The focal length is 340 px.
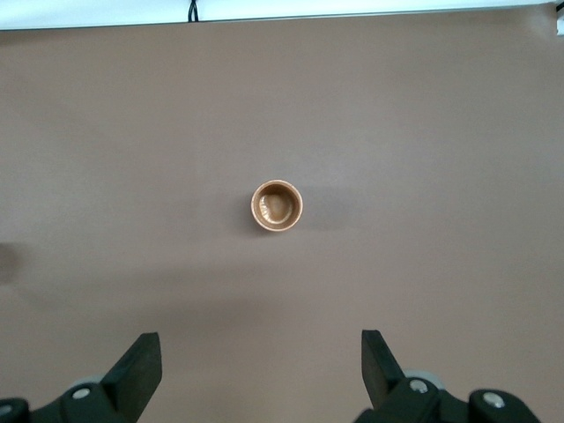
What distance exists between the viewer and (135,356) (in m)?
0.13

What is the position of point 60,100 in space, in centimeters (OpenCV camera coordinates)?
(-43.1, -21.6, 65.0)

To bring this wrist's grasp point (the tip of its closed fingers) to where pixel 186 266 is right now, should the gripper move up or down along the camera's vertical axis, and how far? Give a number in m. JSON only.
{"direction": "down", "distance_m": 0.045}

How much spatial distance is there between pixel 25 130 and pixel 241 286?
0.51 metres

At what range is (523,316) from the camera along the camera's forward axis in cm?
67.8

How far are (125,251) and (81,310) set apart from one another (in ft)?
0.47

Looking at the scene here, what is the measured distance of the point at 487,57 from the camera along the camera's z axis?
667 millimetres

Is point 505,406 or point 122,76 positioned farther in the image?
point 122,76

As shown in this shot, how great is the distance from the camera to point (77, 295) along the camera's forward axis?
65.7 cm

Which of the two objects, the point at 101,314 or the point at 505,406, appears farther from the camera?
the point at 101,314

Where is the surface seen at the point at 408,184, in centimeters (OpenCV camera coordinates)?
(24.4, -5.5, 66.8)

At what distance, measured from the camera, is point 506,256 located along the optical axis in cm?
67.5

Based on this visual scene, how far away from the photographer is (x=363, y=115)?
2.178ft

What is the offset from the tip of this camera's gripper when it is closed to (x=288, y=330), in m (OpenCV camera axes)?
(0.019, 0.172, 0.504)

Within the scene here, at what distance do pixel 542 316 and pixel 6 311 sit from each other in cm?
105.6

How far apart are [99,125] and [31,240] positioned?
0.26 meters

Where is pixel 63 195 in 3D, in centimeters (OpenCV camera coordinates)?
(-42.7, -3.4, 65.3)

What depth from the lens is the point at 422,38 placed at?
0.66 meters

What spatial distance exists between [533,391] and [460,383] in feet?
0.49

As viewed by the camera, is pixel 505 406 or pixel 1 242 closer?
pixel 505 406

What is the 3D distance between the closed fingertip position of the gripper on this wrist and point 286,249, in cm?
50.2

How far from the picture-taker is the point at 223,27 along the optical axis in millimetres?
655

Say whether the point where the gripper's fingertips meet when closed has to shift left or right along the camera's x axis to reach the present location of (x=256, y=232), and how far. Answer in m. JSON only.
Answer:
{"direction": "left", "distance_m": 0.044}

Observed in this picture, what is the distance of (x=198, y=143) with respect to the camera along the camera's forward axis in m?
0.66

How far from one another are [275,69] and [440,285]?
535mm
